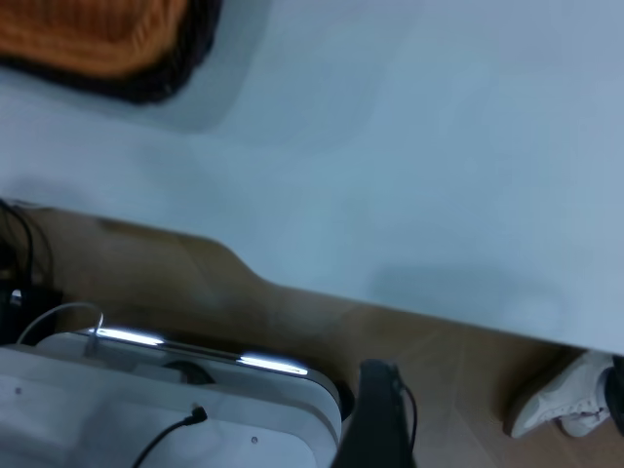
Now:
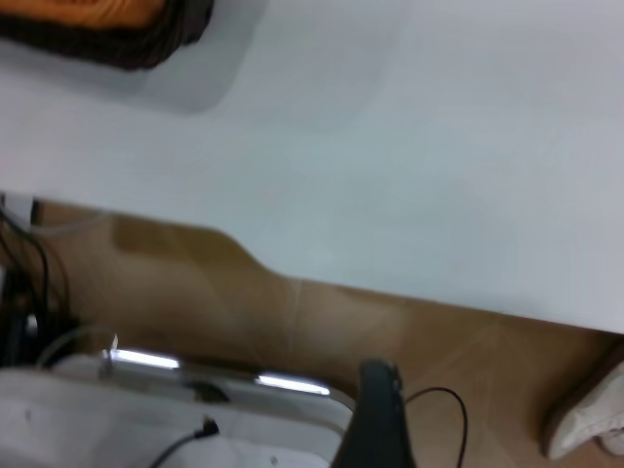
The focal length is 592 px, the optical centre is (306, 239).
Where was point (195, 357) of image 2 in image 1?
[177, 333]
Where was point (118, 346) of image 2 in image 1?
[103, 324]
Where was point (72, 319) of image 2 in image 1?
[56, 292]
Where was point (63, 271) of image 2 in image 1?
[48, 246]
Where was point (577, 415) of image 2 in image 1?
[541, 399]
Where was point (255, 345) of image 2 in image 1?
[237, 324]
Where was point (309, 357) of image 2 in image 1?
[288, 337]
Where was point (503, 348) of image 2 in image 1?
[474, 334]
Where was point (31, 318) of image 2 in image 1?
[16, 291]
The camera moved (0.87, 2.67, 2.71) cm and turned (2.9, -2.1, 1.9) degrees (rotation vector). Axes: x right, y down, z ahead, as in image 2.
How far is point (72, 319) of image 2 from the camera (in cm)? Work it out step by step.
Match in image 1: (56, 292)
Lens distortion: small
Without the rotation = (56, 292) rotated by (-2.9, 2.1, -1.9) degrees = (82, 329)
Parallax in x = 82 - 72 = 10 px
Pixels from centre = 82 - 306 = -224 px
Depth = (focal length * move right - pixels from centre * move ahead) / parallax = (592 * 0.87 - (-224) * 2.71) / 10 = (515.04 - (-607.04)) / 10 = 1122.08 / 10 = 112.2 cm
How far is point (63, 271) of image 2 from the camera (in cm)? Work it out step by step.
Match in image 1: (48, 246)
Lens distortion: small
Without the rotation = (48, 246) rotated by (-2.9, 2.1, -1.9) degrees = (74, 284)
Parallax in y = 284 - 271 = 13 px
Pixels from centre = 284 - 239 = 45 px
Depth = (focal length * move down - pixels from centre * move ahead) / parallax = (592 * 2.67 - 45 * 2.71) / 13 = (1580.64 - 121.95) / 13 = 1458.69 / 13 = 112.2 cm
